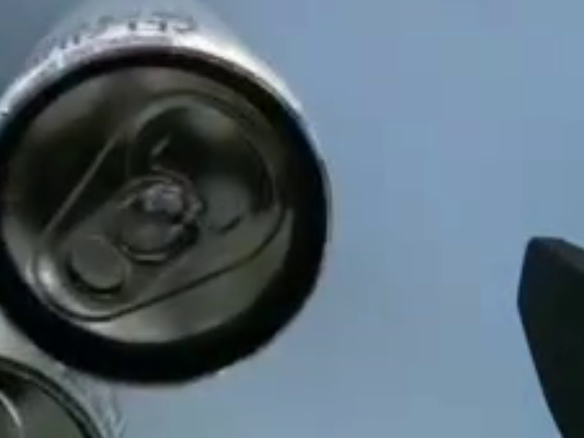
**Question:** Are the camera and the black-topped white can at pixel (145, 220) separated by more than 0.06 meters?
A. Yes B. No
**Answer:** A

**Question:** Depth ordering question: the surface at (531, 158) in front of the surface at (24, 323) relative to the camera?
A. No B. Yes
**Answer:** A

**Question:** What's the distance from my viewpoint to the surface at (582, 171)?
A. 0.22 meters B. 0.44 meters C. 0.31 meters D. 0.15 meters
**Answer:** C

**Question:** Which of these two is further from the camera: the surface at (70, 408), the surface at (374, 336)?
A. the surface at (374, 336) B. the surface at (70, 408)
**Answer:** A

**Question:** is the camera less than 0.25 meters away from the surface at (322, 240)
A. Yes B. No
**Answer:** A

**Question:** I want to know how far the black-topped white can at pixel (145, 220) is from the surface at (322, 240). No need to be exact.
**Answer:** 0.03 meters.

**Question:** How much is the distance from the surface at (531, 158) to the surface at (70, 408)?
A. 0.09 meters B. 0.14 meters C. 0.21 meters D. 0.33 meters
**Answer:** C

